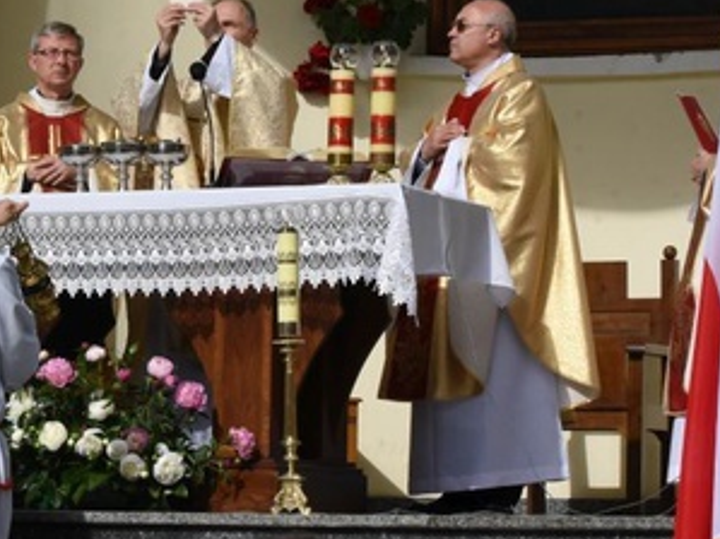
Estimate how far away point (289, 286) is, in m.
9.461
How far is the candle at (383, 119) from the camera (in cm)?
1003.9
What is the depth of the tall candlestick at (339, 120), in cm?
997.7
